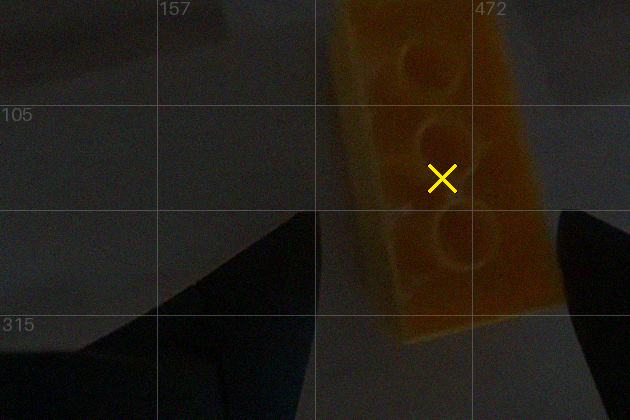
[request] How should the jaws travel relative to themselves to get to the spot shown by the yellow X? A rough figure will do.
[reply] 0 centimetres to the left; 1 centimetre up; 0 centimetres forward
